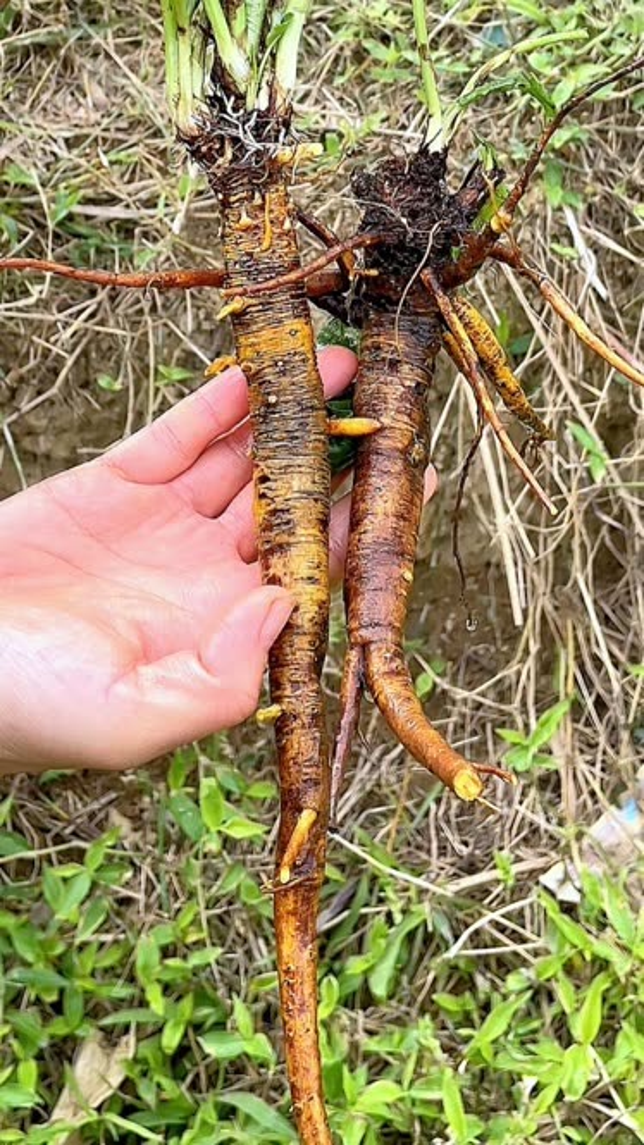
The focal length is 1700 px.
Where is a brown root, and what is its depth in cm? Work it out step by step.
Location: (479, 384)
Endpoints: (424, 271), (551, 515)
Apparent size = √((551 - 424)² + (515 - 271)²) = 275 px
Real size ≈ 9.0 cm
Distance = focal length · real size / apparent size = 1700 · 9.0 / 275 = 55.6 cm
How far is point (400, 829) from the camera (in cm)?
71.0
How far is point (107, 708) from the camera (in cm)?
50.3
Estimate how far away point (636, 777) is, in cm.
69.9
